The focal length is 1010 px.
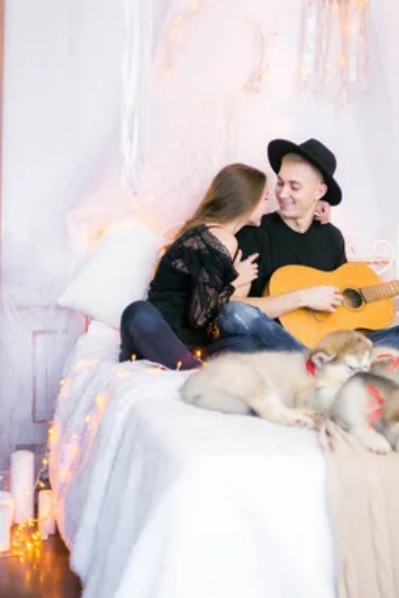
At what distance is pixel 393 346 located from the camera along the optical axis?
11.1ft

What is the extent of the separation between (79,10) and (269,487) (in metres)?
2.24

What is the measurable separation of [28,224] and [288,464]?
6.29 feet

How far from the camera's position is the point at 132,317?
3.16m

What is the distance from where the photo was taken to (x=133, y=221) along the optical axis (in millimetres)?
3850

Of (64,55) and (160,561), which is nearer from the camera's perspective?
(160,561)

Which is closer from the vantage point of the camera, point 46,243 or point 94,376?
point 94,376

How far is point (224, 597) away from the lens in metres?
2.08

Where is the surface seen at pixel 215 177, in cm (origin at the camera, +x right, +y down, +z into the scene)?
(6, -44, 368)

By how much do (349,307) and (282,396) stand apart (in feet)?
3.40

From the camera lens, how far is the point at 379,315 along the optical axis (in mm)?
3548

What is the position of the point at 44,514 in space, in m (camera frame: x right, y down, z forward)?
(-0.51, 0.70, 3.36)

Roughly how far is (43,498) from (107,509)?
793 mm

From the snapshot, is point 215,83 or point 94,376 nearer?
point 94,376

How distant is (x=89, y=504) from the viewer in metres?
2.72

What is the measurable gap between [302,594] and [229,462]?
304mm

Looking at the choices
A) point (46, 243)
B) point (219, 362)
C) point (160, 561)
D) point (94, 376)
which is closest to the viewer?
point (160, 561)

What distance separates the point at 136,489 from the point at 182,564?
1.19ft

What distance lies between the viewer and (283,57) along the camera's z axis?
3992 mm

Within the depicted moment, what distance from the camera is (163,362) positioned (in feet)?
10.2

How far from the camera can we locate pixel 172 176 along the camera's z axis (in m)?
3.91

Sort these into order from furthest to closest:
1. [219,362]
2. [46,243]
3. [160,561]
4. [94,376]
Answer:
1. [46,243]
2. [94,376]
3. [219,362]
4. [160,561]

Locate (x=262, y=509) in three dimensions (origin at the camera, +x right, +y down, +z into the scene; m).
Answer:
(0.13, 0.43, 2.10)
